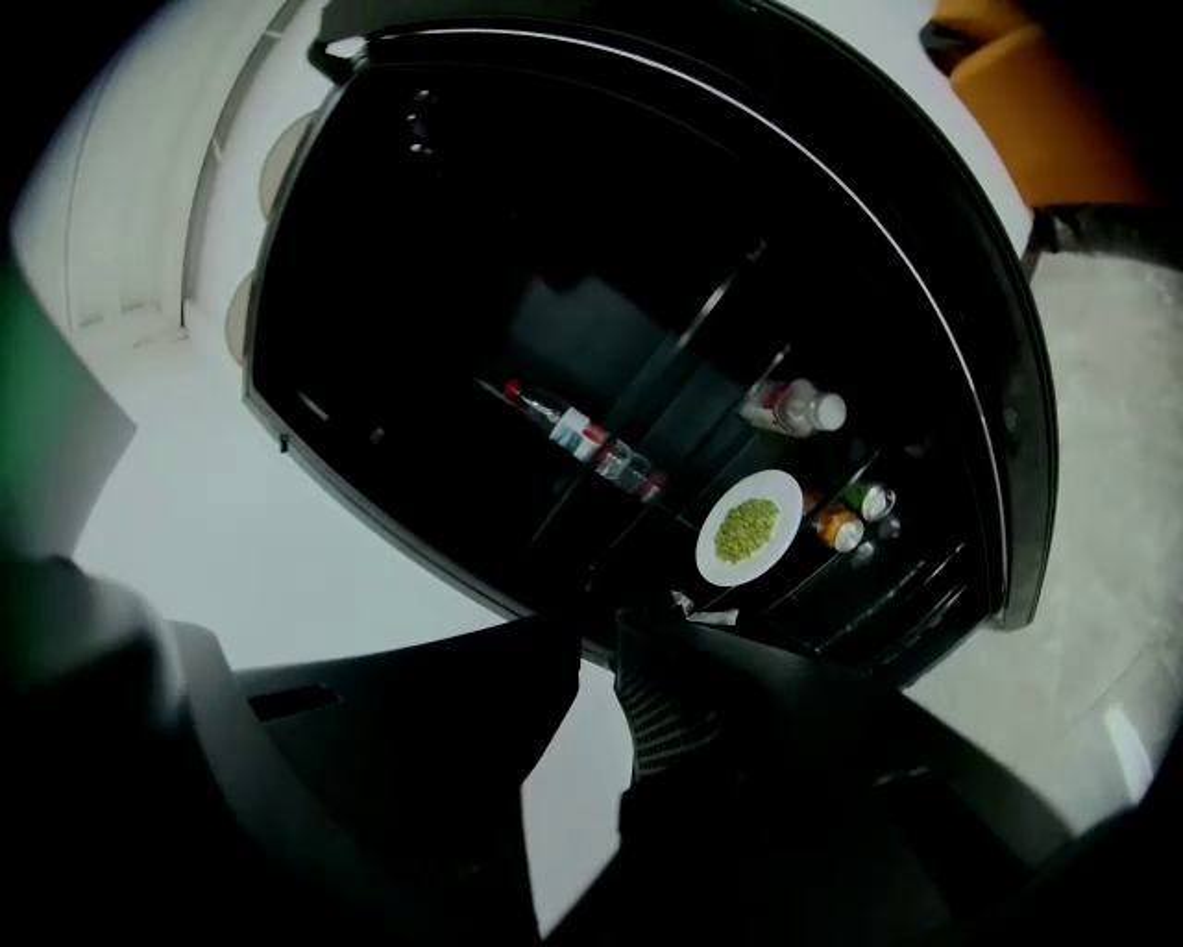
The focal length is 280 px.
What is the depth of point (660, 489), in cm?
45.3
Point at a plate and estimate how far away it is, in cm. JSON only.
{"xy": [769, 485], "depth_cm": 30.4}
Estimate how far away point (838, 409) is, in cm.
23.3
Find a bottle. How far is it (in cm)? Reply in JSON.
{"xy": [568, 426], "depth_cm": 41.2}
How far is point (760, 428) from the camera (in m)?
0.407
